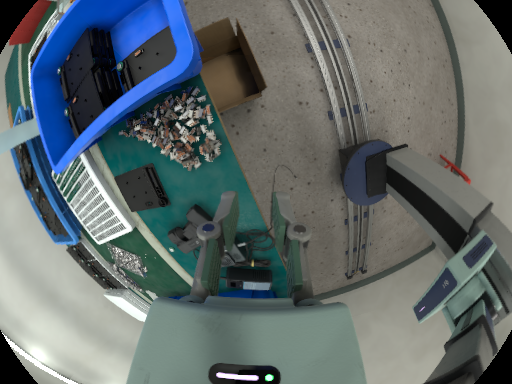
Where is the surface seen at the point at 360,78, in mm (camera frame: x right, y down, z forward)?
(667, -724, 813)

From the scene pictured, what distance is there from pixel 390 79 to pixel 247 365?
145.1 cm

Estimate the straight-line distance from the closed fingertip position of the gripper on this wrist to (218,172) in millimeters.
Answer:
237

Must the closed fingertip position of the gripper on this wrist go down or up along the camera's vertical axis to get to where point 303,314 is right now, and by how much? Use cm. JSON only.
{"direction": "down", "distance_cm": 2.2}

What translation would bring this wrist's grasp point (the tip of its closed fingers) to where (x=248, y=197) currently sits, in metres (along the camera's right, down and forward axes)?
(-0.016, -0.005, 0.245)

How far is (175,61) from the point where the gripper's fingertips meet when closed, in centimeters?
17.8

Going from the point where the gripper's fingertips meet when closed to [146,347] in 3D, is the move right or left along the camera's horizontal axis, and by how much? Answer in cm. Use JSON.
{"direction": "left", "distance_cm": 3.2}

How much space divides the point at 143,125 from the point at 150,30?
20.7cm

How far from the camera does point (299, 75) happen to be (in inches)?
33.30

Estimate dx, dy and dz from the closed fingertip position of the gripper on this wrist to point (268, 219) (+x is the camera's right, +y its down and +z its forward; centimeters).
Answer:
(9.8, 19.7, 121.7)

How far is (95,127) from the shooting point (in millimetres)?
165

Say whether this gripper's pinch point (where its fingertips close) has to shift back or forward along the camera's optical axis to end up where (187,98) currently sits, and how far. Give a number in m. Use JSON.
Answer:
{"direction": "forward", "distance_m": 0.143}

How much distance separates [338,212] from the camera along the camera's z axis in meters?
1.313

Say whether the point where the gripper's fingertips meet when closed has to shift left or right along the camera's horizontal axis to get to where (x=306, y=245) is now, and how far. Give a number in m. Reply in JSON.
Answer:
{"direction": "right", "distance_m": 0.031}

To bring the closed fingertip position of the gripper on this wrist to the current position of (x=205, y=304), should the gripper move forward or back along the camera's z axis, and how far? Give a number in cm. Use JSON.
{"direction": "back", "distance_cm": 8.6}

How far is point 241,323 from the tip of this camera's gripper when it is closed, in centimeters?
9.6

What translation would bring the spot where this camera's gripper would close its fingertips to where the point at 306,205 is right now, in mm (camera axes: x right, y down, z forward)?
(382, 85, 1147)

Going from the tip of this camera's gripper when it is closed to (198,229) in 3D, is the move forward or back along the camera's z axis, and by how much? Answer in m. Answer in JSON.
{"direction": "back", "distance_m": 0.036}

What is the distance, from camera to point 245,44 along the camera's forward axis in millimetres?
523

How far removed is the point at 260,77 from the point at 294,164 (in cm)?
65.3
